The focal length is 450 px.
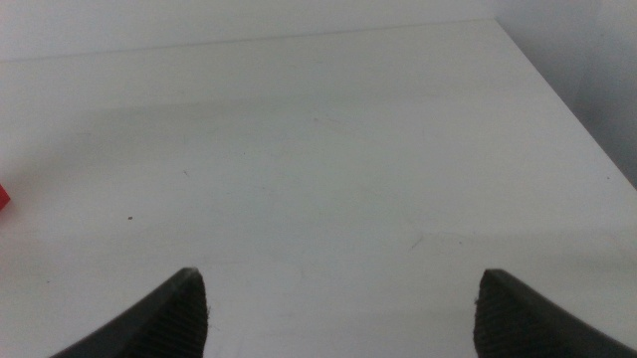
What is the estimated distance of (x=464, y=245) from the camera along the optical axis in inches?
11.84

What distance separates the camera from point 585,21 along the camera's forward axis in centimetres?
63.6

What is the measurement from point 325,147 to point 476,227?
0.152m

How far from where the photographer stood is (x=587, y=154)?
1.202 ft

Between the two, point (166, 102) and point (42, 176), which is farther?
point (166, 102)

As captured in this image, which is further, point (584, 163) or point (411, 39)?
point (411, 39)

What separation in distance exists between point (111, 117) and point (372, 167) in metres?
0.294

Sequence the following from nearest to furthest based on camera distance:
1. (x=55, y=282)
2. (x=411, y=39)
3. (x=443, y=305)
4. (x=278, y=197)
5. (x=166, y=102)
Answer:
(x=443, y=305), (x=55, y=282), (x=278, y=197), (x=166, y=102), (x=411, y=39)

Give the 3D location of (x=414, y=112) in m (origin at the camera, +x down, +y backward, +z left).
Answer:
(-0.067, -0.443, -0.101)

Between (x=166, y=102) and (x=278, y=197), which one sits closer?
(x=278, y=197)

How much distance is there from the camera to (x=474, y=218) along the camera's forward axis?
0.321m

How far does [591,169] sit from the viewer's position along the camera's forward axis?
1.156 feet

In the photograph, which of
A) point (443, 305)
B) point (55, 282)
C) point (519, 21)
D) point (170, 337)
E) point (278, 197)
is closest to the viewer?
point (170, 337)

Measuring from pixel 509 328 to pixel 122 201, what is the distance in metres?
0.334

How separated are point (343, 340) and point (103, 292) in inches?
6.31

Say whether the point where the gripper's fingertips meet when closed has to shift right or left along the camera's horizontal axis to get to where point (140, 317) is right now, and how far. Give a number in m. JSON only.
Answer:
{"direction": "left", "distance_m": 0.041}

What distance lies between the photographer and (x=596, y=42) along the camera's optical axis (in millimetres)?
640

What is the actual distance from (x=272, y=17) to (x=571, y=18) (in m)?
0.420

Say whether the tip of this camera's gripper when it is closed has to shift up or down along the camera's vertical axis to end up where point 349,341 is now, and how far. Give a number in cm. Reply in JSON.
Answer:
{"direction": "down", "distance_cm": 5.8}

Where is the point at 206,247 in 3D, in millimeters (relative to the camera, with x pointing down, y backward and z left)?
(47, -319, 75)

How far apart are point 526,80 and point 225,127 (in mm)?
317

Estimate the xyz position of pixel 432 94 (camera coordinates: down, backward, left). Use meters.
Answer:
(-0.090, -0.467, -0.125)

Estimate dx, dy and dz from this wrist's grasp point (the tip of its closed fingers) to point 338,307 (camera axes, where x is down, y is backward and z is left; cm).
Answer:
(4.4, -15.1, -0.9)

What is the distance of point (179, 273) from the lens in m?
0.111

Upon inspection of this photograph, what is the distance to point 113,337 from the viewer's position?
0.081 meters

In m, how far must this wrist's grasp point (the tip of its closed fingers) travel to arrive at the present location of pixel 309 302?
0.162

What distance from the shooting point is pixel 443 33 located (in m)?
0.600
